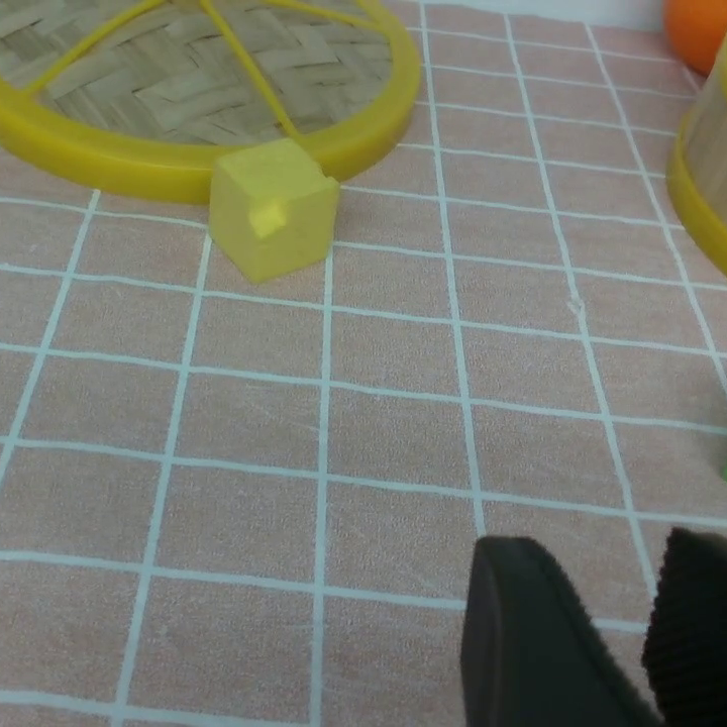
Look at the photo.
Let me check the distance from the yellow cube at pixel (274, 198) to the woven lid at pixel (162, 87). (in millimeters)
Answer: About 110 mm
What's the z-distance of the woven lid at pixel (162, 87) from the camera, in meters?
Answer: About 0.421 m
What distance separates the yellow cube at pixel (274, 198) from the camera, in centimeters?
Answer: About 34.7 cm
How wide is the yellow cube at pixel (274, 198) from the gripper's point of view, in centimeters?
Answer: About 5.7 cm
